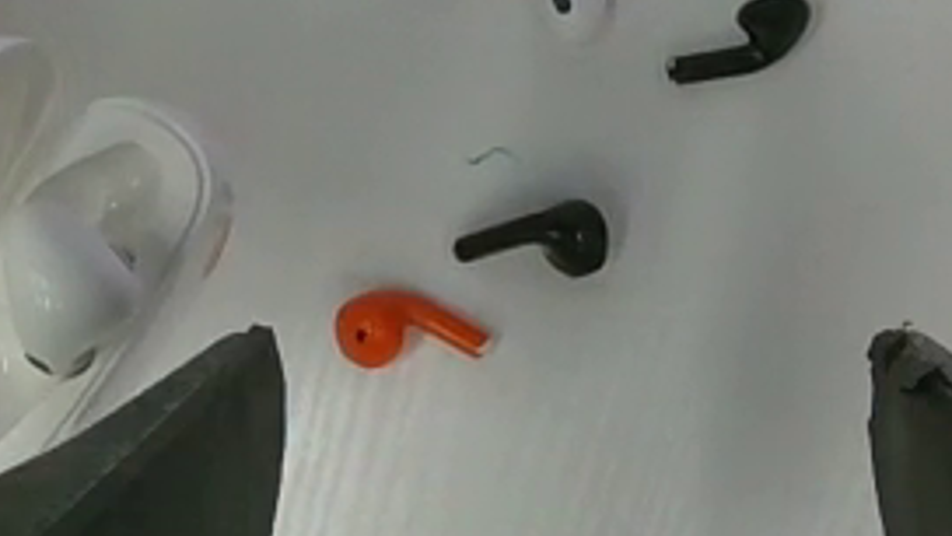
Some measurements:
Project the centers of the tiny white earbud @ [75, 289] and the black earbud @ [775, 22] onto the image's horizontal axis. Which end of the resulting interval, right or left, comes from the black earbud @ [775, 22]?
right
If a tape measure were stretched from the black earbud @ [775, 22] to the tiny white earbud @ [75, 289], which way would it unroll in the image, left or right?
left
